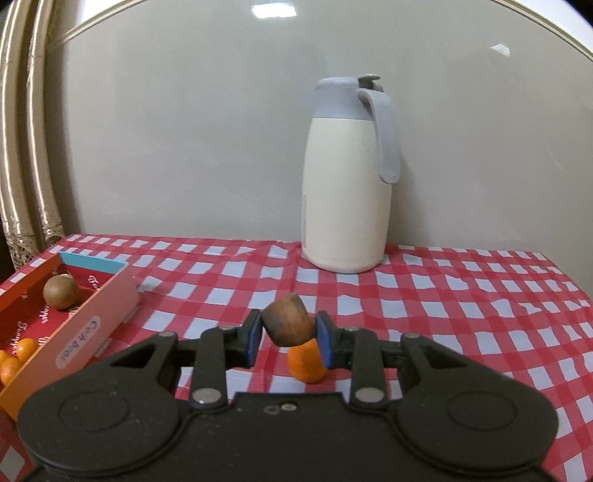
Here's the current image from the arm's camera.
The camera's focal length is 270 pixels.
| the point at [159, 32] distance to camera | 37.0cm. |
| the point at [242, 104] z-depth | 42.7cm. |
| camera range to the point at [284, 144] | 44.9cm. |
| the point at [165, 92] depth estimate | 42.7cm. |
